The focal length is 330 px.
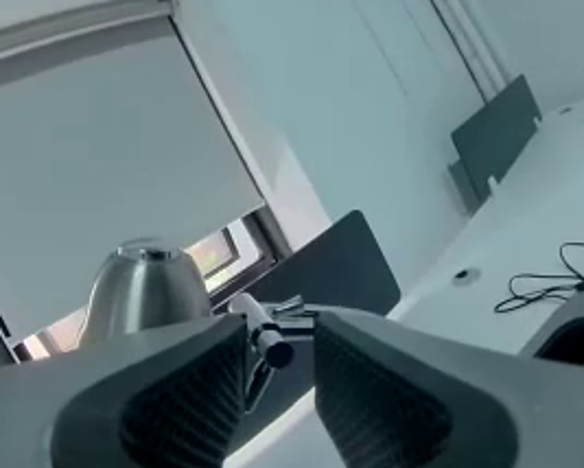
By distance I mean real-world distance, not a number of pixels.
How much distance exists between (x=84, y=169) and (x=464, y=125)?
1.06m

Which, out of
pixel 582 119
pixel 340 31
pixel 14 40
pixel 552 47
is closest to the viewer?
pixel 14 40

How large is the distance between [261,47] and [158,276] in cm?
75.7

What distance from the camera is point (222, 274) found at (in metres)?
1.18

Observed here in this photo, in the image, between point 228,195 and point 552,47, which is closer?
point 228,195

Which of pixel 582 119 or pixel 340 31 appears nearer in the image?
pixel 340 31

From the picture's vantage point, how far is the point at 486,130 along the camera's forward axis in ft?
3.19

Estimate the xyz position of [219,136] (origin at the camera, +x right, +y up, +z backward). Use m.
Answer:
(-0.198, 0.260, -0.854)

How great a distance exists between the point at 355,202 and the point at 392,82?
1.482 ft

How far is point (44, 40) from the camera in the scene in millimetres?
607

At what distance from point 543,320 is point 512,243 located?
0.28 m

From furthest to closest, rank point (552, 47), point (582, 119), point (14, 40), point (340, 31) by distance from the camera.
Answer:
1. point (552, 47)
2. point (582, 119)
3. point (340, 31)
4. point (14, 40)

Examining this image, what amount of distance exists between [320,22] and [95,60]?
25.10 inches

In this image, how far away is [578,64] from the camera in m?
1.06

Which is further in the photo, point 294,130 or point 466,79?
point 466,79

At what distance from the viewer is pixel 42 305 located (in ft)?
2.07

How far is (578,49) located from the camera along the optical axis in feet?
3.34

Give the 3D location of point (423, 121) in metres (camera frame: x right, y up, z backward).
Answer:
(0.437, 0.359, -0.995)

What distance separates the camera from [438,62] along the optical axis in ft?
3.62

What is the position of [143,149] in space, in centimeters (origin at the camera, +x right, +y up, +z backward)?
(-36.9, 19.6, -75.3)

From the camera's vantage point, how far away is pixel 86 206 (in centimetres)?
68.6

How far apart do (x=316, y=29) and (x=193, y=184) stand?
55.4 centimetres

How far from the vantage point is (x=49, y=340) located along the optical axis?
89.7 cm
